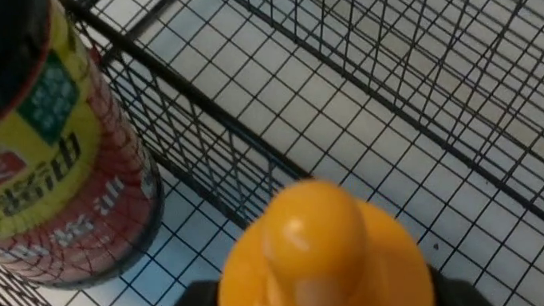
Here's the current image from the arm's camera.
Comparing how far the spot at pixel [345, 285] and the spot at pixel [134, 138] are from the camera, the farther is the spot at pixel [134, 138].
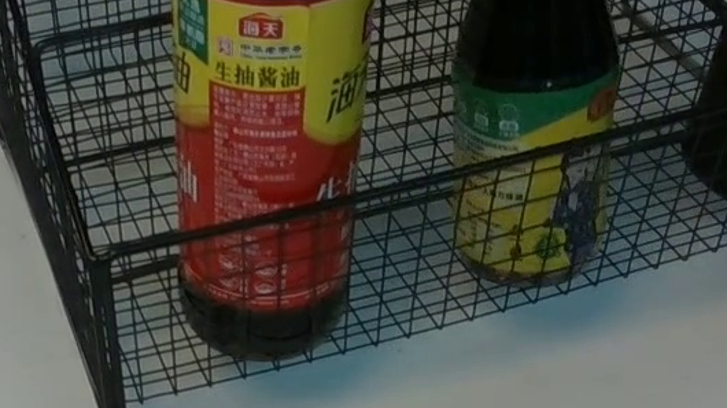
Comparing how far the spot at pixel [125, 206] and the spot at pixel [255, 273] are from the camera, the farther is the spot at pixel [125, 206].
